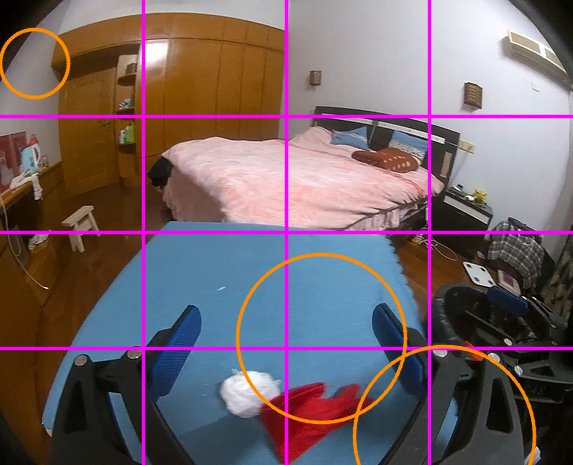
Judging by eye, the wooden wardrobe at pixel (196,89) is 225 centimetres from the camera.
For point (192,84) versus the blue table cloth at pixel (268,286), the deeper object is point (192,84).
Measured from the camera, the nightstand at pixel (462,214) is 139 centimetres away.
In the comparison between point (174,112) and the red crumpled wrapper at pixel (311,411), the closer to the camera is the red crumpled wrapper at pixel (311,411).
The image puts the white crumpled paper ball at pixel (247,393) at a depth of 18 centimetres.
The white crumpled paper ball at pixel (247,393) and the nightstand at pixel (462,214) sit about 197 centimetres from each other.
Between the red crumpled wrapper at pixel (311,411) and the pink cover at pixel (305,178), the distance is 84 centimetres.
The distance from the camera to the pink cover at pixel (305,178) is 89 centimetres.
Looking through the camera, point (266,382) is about 20 centimetres away.
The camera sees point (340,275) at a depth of 42 centimetres.
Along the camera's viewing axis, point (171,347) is 7 centimetres out.
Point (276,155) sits 140 centimetres from the camera.
